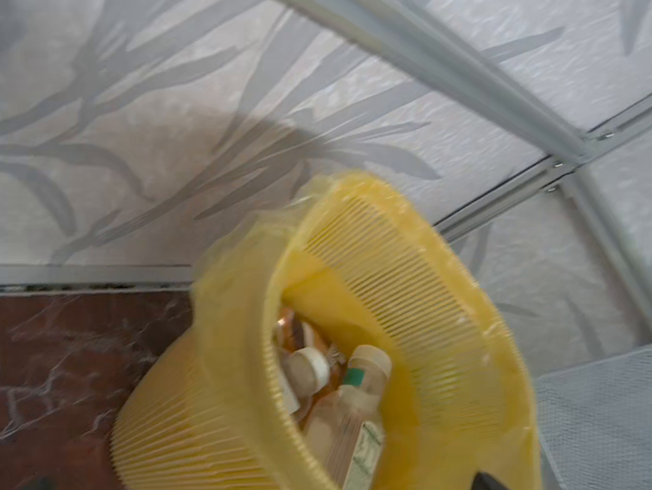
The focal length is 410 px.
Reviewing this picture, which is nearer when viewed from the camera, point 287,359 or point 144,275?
point 287,359

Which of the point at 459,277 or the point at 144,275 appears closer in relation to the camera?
the point at 459,277

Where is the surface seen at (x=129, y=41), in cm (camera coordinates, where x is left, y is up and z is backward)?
(13.0, 12.5, -26.0)

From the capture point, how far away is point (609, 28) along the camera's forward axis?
45.9 centimetres

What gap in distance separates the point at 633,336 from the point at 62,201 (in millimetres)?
731

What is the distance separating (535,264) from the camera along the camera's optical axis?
2.331ft

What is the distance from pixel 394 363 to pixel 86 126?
361 mm

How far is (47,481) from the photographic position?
80 mm

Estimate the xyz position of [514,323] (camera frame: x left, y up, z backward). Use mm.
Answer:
(-296, -121, -726)

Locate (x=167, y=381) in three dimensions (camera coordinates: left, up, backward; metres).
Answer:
(0.126, -0.101, -0.306)

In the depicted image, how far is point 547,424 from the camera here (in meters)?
0.675

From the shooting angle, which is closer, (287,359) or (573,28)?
(287,359)

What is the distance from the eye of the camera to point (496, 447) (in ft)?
1.123

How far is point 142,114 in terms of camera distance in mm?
315

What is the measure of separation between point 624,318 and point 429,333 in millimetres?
375

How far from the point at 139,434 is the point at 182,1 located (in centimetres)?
30.8

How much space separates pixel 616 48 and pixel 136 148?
1.642 feet

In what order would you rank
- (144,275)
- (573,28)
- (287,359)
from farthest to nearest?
(144,275) > (573,28) > (287,359)

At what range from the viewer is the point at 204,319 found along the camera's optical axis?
0.835 feet

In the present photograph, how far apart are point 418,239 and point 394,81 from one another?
13.9cm

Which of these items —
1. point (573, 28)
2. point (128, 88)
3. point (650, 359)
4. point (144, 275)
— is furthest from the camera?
point (650, 359)

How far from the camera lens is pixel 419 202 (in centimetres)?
69.5

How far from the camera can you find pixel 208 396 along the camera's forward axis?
0.236 meters
